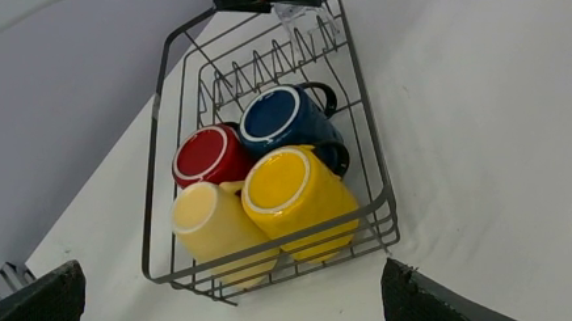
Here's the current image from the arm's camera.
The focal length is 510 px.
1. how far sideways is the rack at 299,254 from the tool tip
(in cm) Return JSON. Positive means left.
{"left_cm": -6.3}
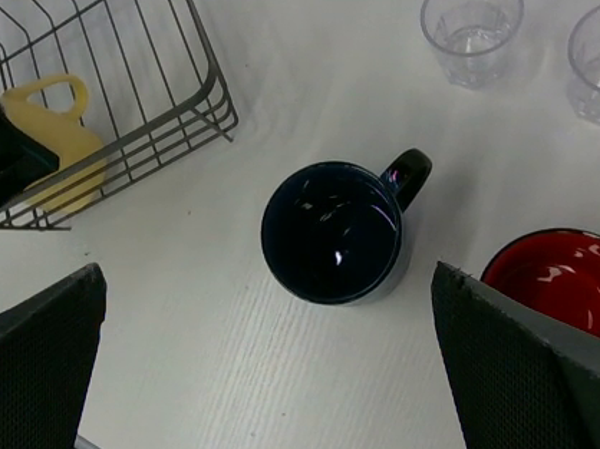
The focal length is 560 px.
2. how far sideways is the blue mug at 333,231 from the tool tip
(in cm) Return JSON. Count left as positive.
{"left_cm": -4.8}
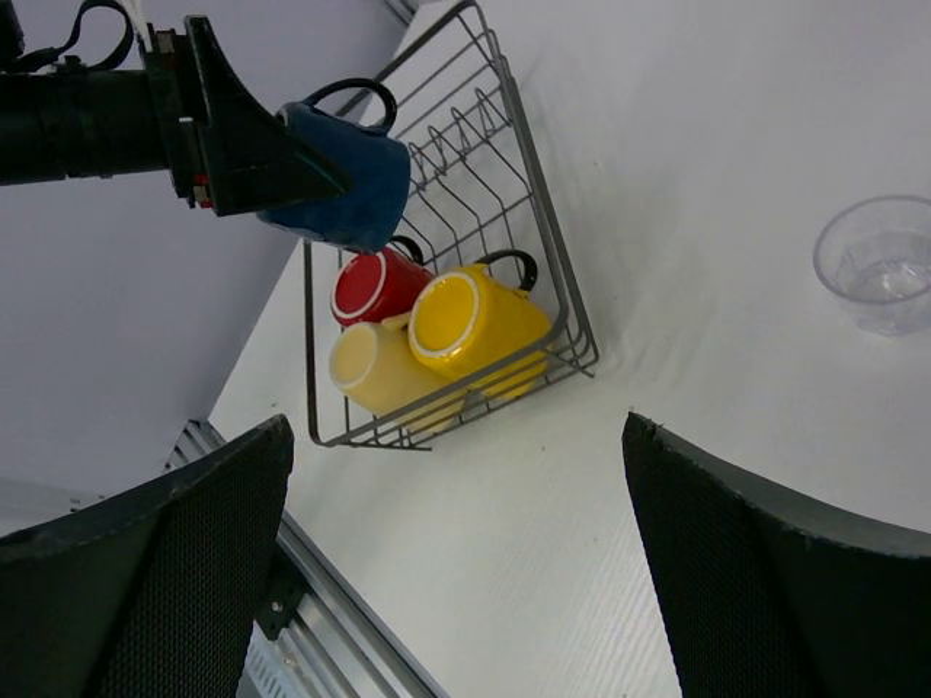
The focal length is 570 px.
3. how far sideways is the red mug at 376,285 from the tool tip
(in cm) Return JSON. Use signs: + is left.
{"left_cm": 7.2}
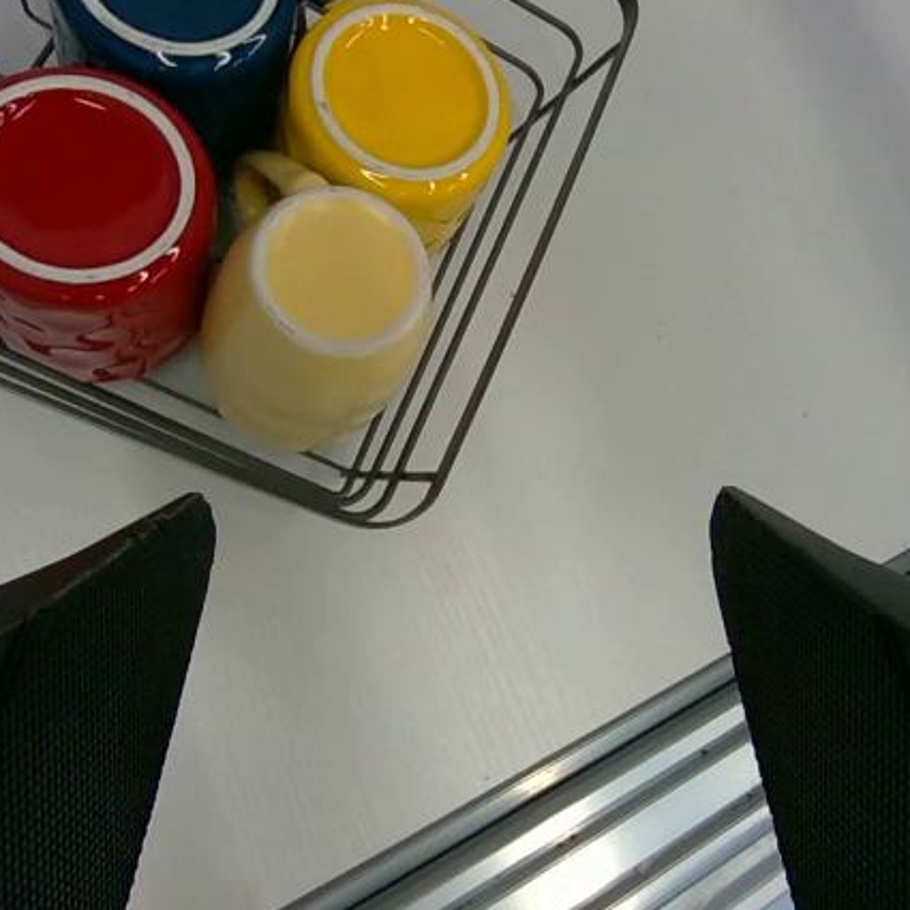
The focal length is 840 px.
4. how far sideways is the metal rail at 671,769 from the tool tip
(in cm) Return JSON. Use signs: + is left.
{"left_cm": -10.0}
